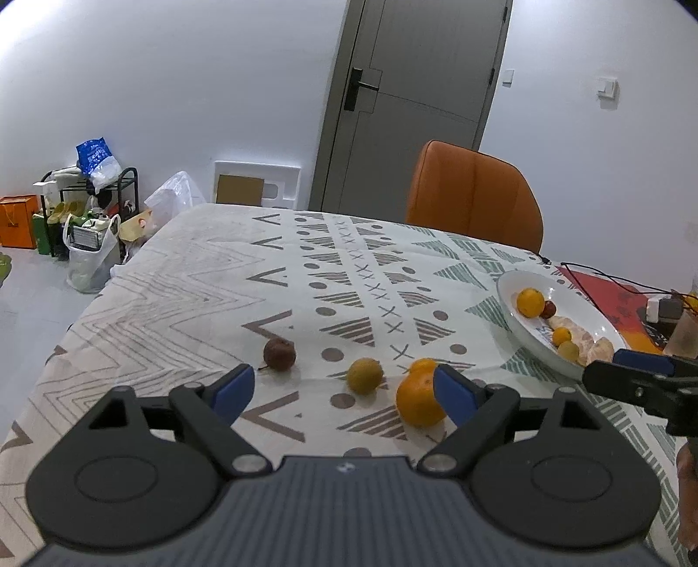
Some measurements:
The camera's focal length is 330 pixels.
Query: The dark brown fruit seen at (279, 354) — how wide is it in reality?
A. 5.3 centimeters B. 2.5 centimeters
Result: B. 2.5 centimeters
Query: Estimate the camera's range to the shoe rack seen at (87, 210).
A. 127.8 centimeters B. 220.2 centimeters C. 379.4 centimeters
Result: A. 127.8 centimeters
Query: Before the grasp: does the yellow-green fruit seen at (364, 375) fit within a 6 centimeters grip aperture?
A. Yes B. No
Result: A. Yes
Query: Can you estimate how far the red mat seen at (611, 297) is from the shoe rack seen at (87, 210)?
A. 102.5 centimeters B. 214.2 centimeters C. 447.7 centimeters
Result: B. 214.2 centimeters
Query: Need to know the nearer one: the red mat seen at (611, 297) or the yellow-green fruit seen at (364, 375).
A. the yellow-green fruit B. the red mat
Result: A. the yellow-green fruit
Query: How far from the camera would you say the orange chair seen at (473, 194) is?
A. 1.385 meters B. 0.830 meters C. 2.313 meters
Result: B. 0.830 meters
